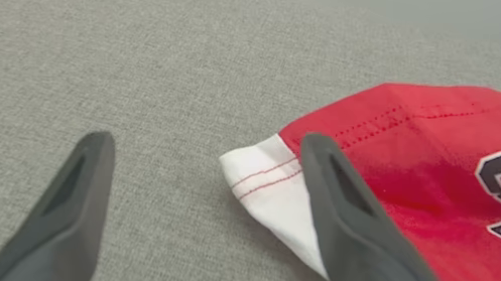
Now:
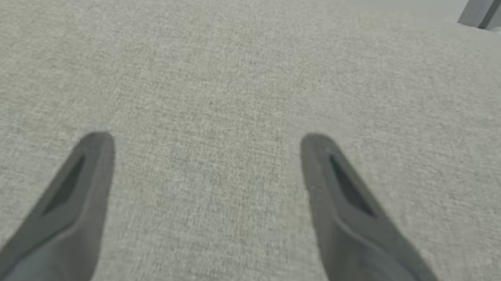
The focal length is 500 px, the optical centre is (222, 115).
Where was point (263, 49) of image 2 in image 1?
[374, 65]
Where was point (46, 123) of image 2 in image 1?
[206, 110]
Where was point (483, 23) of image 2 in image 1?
out of view
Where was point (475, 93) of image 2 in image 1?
out of view
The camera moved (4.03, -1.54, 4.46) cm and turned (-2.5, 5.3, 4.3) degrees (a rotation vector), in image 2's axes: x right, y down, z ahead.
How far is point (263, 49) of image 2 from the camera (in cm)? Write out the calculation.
Match in image 1: (374, 65)
Lens distortion: small
Without the rotation = (374, 65) rotated by (2.5, -5.3, -4.3) degrees = (321, 35)
Disparity in x = 321 − 263 = 58 px
Pixels from centre = 321 − 222 = 99 px
Depth = (focal length × move right − pixels from centre × move ahead) ÷ disparity = (500 × 4.03 − 99 × 4.46) ÷ 58 = (2015 − 441.54) ÷ 58 = 1573.46 ÷ 58 = 27.1 cm
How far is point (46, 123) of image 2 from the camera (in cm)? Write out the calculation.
Match in image 1: (206, 110)
Lens distortion: small
Without the rotation = (206, 110) rotated by (2.5, -5.3, -4.3) degrees = (158, 91)
Disparity in x = 158 − 46 = 112 px
Pixels from centre = 158 − 222 = -64 px
Depth = (focal length × move right − pixels from centre × move ahead) ÷ disparity = (500 × 4.03 − (-64) × 4.46) ÷ 112 = (2015 − (-285.44)) ÷ 112 = 2300.44 ÷ 112 = 20.5 cm
